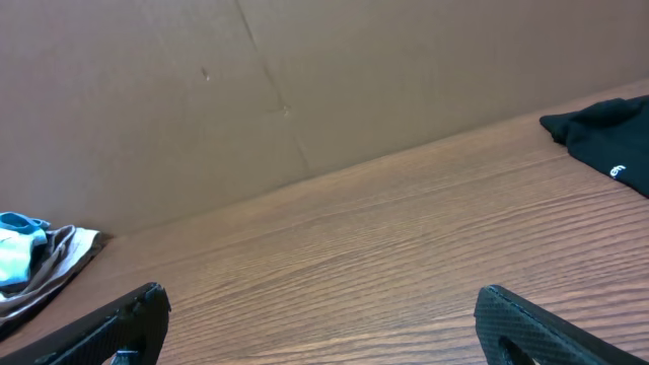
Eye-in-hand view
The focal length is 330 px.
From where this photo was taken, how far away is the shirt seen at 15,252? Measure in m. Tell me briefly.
0.546 metres or so.
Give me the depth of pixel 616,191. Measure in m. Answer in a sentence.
Pixel 616,191 sits about 0.345 metres away.
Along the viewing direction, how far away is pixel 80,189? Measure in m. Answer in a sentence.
The camera is 0.683 metres from pixel 80,189.
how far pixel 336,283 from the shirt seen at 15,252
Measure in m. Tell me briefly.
Close to 0.557 metres.
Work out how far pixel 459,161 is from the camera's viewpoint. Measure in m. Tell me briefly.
Depth: 0.512 metres.
